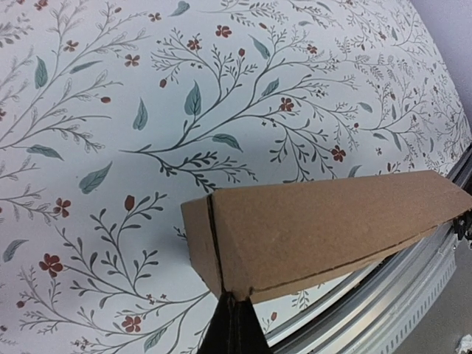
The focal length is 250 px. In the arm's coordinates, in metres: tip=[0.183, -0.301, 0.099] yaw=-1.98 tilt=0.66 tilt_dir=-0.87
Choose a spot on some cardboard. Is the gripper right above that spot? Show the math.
Cardboard: at (274, 241)
Going straight down, the gripper lands at: (198, 266)
Error right in the picture ≈ 0.009 m
Error up in the picture ≈ 0.028 m
Picture right, in the arm's axes = (cos(yaw), sin(yaw)) = (cos(-1.98), sin(-1.98)) = (-0.398, -0.917)
Picture up, in the arm's axes = (-sin(yaw), cos(yaw)) = (0.917, -0.398)
Move = error right * picture right + error up * picture up = 0.009 * (-0.398, -0.917) + 0.028 * (0.917, -0.398) = (0.022, -0.019) m
Target = tip + move = (0.183, -0.301) + (0.022, -0.019) = (0.205, -0.320) m
Length of the move = sqrt(0.022^2 + (-0.019)^2) = 0.029 m
Lined up (within 0.02 m)? 0.029 >= 0.02, so no
